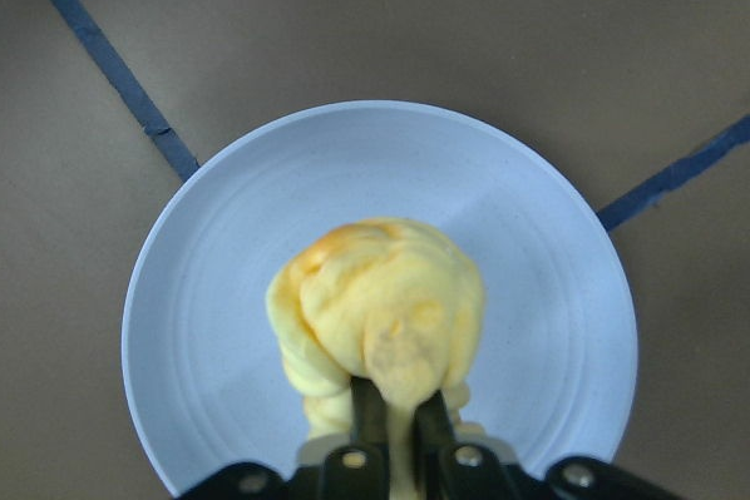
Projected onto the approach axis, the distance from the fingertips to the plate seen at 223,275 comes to 3.4 in.
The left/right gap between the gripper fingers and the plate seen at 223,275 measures 2.6 in left.
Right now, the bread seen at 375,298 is 1.2 in from the gripper tips.
